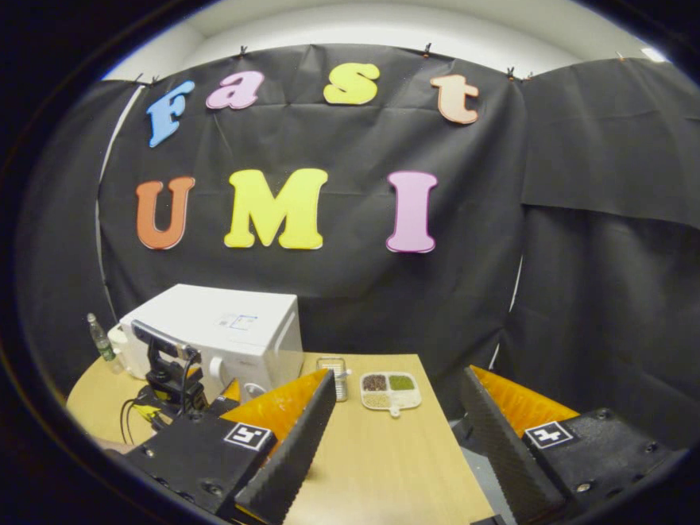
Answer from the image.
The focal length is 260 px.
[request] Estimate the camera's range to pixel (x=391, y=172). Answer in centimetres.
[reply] I'd estimate 80.1 centimetres.
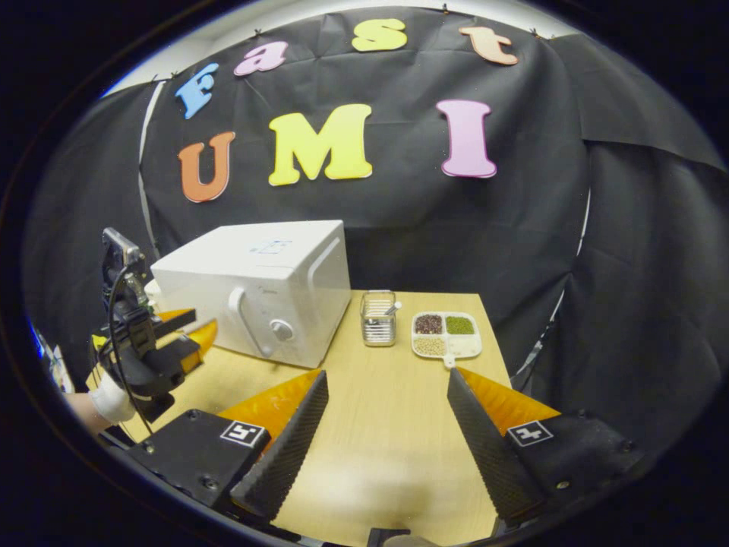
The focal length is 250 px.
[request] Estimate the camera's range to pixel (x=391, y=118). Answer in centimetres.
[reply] I'd estimate 60.8 centimetres.
